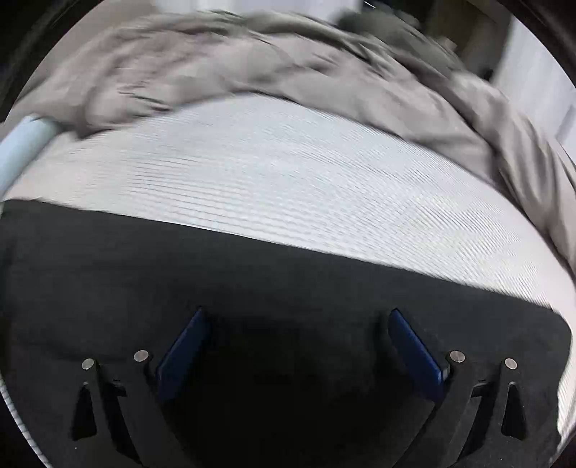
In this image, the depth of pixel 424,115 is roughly 13.9 inches.
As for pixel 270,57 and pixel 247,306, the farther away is pixel 270,57.
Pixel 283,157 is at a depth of 9.5 inches.
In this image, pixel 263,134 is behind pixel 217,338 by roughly 6.8 inches.
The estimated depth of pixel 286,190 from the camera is 7.8 inches.
